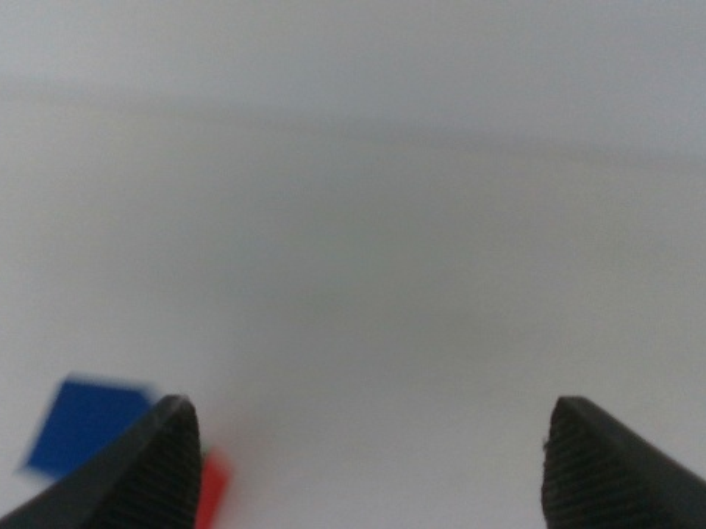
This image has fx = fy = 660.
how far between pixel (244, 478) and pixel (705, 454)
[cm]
30.9 centimetres.

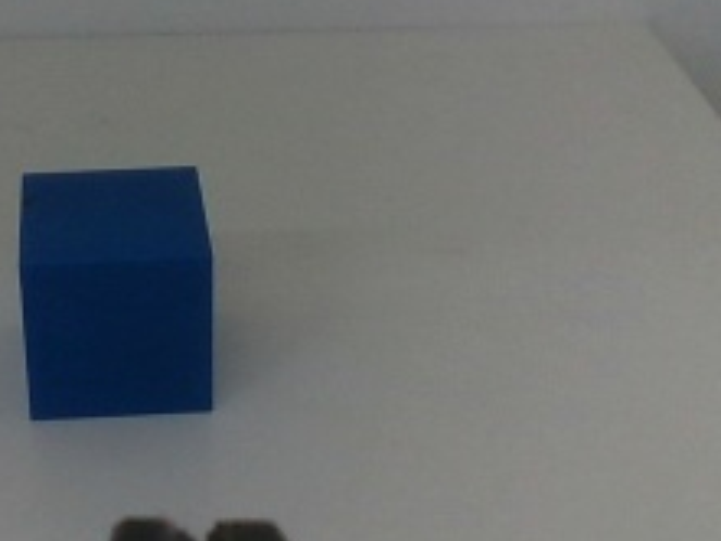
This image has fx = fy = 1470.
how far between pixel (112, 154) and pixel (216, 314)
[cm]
11.8 centimetres.

